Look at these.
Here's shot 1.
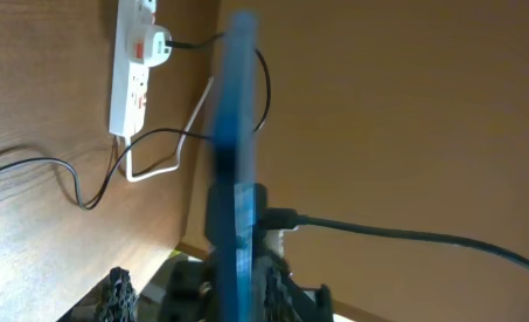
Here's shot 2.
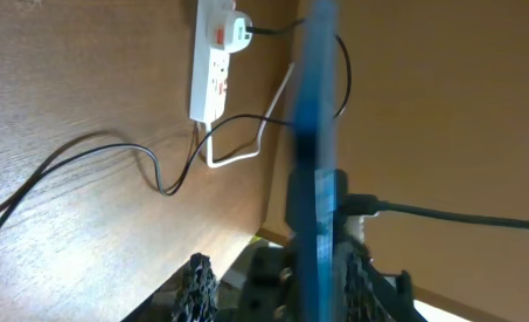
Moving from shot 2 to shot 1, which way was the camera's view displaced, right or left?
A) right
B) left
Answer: A) right
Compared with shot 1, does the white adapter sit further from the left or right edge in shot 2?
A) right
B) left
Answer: B) left
